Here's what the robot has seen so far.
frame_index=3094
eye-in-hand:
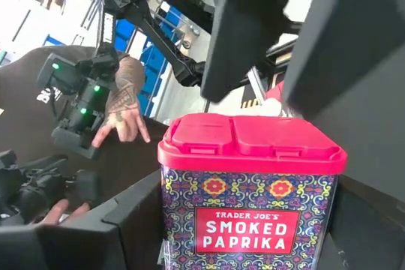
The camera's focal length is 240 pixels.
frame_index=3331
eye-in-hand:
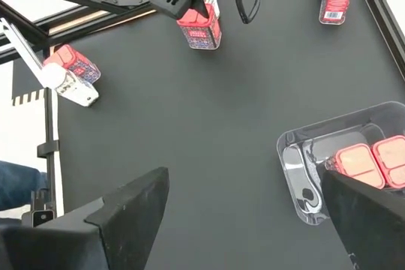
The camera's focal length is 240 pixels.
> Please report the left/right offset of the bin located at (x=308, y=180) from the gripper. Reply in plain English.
It comes to 13.2 centimetres right.
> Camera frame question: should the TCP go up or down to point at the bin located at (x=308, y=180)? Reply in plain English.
Down, in its own frame.
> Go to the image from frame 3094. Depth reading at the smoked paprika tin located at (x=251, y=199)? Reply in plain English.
Maybe 8.2 centimetres.
